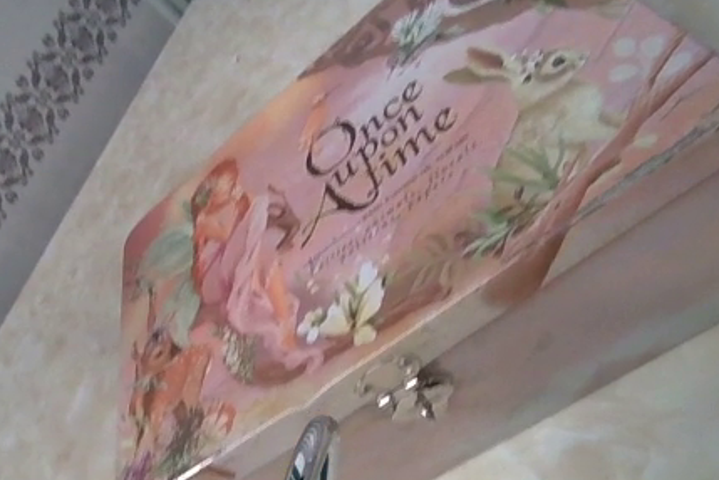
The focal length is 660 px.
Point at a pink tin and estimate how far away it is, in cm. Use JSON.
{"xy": [508, 193], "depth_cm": 19.6}
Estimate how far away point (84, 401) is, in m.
0.49
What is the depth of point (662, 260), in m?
0.19
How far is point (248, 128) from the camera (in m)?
0.33
